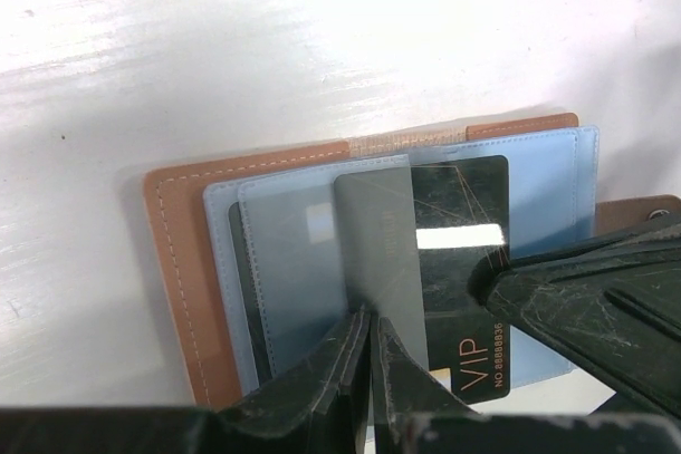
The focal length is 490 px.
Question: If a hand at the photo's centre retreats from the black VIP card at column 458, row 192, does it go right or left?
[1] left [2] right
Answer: [1]

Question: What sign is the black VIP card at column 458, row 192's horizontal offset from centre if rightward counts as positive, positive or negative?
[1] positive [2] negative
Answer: [1]

